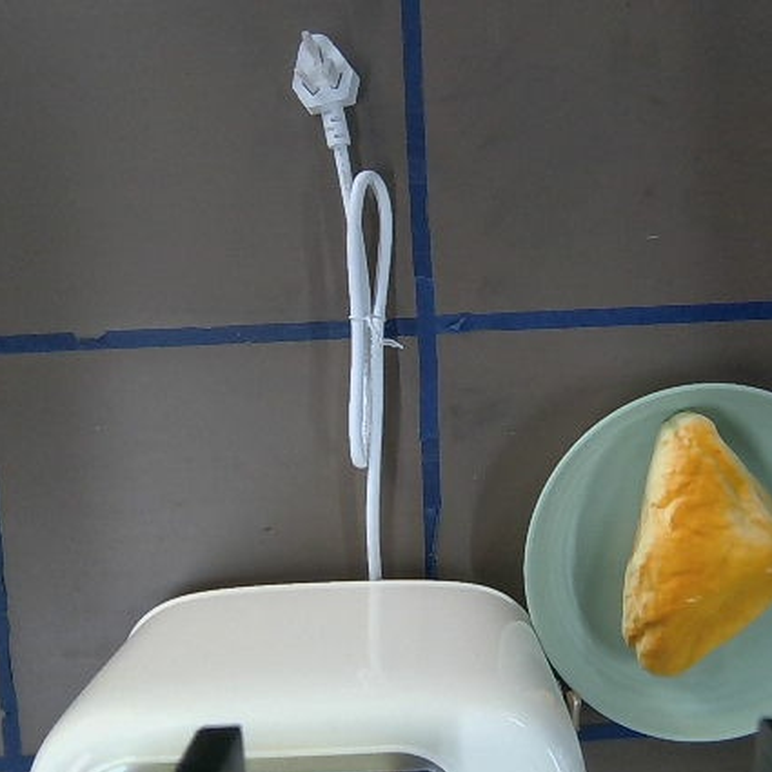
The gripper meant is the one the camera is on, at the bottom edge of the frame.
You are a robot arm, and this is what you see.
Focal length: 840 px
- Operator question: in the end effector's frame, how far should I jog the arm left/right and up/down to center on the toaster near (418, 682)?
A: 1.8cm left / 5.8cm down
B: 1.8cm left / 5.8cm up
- A: 1.8cm left / 5.8cm down
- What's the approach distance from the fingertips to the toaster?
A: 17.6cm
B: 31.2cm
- A: 17.6cm
